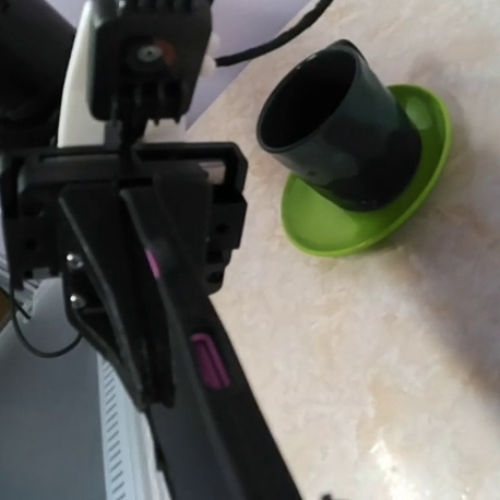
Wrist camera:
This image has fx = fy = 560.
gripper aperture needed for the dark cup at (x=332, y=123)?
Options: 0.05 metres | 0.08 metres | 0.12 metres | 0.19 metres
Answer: 0.08 metres
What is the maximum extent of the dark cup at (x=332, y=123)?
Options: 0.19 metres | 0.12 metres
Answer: 0.12 metres
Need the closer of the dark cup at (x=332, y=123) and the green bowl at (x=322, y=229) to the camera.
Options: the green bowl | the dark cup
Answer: the dark cup
